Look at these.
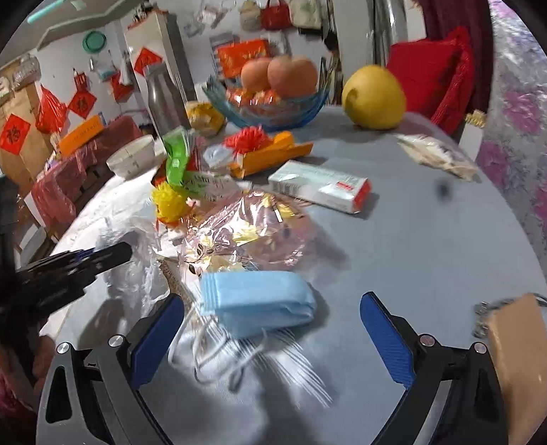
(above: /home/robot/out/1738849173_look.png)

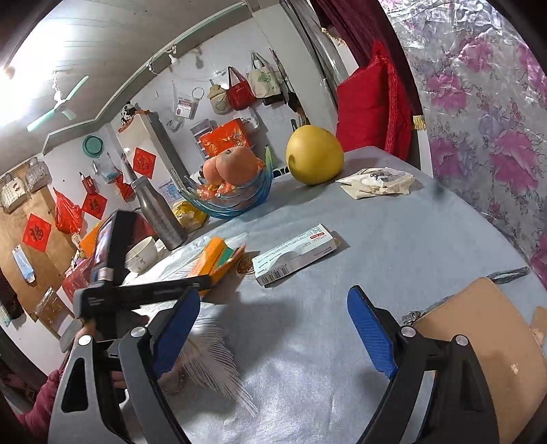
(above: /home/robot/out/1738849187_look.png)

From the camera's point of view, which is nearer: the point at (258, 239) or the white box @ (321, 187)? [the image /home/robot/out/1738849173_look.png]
The point at (258, 239)
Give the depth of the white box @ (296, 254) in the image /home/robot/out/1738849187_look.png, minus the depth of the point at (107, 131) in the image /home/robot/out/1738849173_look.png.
-95.6 centimetres
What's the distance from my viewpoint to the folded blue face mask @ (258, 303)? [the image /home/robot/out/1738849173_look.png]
~12.0 centimetres
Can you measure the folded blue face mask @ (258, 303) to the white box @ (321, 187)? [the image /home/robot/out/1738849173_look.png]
~13.2 centimetres
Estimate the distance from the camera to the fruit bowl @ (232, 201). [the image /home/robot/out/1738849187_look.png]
~43.3 centimetres
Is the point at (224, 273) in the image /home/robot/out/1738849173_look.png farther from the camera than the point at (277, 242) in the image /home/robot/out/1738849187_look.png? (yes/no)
No
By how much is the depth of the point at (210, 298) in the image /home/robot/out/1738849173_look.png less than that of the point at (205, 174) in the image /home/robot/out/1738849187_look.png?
33.4 centimetres
